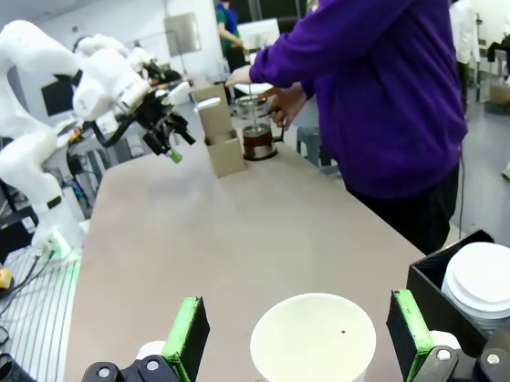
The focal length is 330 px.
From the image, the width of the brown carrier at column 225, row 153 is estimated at 8.4 cm.
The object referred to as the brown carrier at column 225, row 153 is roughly 24.3 cm long.
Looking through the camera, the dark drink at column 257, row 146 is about 90.7 cm away.
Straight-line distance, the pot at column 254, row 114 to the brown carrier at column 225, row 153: 13.2 cm.
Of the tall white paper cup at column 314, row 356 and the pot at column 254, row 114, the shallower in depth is the tall white paper cup.
